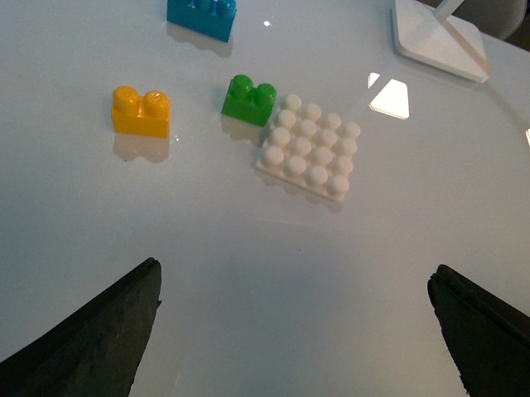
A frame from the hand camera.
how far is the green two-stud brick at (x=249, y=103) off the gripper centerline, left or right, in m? left by 0.027 m
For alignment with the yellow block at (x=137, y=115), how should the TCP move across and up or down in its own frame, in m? left by 0.149 m, down by 0.029 m
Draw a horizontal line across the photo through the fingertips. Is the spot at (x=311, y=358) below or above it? below
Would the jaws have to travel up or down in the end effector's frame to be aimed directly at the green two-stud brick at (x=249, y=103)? down
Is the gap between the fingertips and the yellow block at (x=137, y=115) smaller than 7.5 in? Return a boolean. false
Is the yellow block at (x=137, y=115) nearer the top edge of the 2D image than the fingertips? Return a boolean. true
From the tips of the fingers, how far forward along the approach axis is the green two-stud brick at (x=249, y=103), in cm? ~34.8 cm
